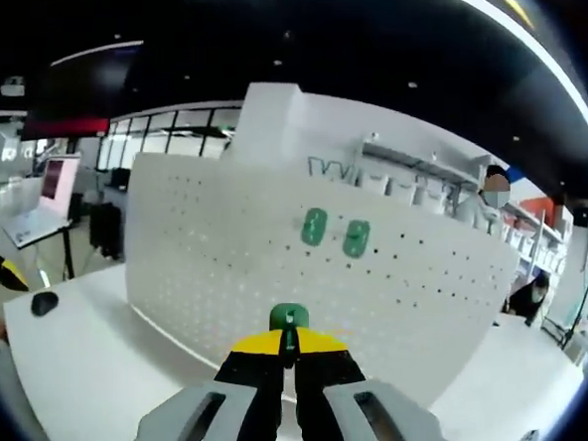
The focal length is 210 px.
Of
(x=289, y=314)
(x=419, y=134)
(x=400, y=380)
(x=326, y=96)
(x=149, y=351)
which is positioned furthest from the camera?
(x=326, y=96)

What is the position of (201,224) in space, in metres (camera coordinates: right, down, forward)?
(-0.137, 0.006, 0.291)

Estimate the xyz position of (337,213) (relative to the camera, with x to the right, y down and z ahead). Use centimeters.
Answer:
(5.0, -0.9, 24.1)

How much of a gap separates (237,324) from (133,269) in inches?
11.11

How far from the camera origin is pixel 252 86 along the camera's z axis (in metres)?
2.600

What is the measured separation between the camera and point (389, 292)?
22.9 centimetres

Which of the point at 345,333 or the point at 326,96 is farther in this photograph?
the point at 326,96

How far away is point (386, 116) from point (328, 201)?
9.345 ft

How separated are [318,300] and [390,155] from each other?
7.538 ft

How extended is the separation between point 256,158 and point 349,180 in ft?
4.037

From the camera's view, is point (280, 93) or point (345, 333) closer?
point (345, 333)

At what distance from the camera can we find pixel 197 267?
29.9 cm

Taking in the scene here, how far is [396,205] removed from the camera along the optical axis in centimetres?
22.2

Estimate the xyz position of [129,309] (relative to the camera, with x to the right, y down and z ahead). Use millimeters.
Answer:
(-405, 213, 366)

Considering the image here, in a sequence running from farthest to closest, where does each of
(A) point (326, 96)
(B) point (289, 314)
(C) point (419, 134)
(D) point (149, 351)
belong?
(A) point (326, 96), (C) point (419, 134), (D) point (149, 351), (B) point (289, 314)

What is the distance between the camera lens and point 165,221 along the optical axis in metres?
0.313

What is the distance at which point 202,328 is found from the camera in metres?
0.310

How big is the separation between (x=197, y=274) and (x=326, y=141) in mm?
2685

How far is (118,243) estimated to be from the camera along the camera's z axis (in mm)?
1929

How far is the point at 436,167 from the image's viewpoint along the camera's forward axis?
1935mm

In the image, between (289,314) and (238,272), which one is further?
(238,272)

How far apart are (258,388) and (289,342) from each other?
50mm

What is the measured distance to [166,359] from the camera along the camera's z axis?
285 millimetres
